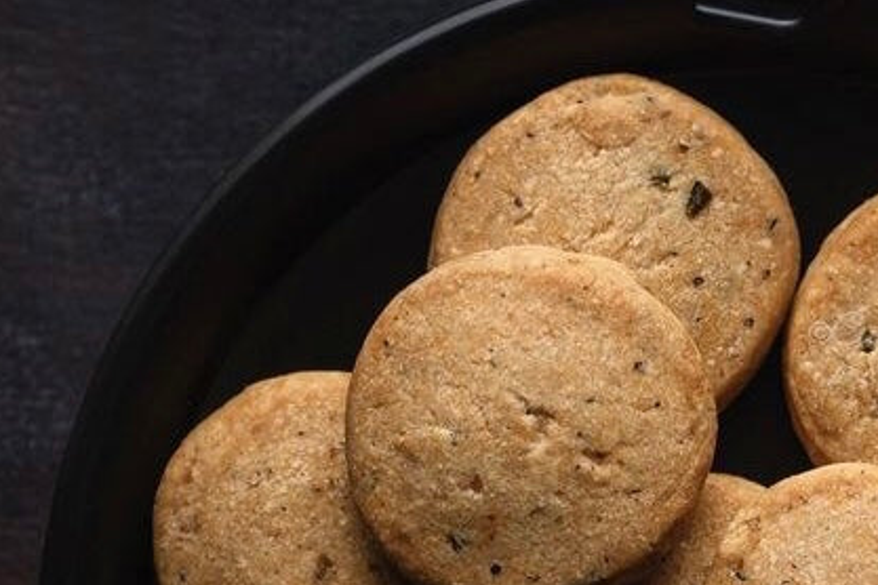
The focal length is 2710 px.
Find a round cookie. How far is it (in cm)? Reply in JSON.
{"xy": [529, 432], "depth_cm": 43.8}
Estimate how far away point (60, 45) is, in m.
0.502
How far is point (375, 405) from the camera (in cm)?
44.0
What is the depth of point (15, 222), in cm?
50.3
